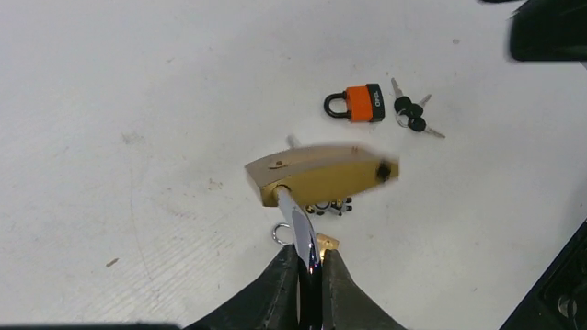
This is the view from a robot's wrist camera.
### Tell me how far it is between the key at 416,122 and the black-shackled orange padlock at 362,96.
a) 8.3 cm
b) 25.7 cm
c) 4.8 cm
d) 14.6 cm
a) 8.3 cm

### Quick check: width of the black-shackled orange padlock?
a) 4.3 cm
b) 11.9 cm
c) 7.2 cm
a) 4.3 cm

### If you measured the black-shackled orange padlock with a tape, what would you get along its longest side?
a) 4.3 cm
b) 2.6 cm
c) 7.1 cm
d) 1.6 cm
c) 7.1 cm

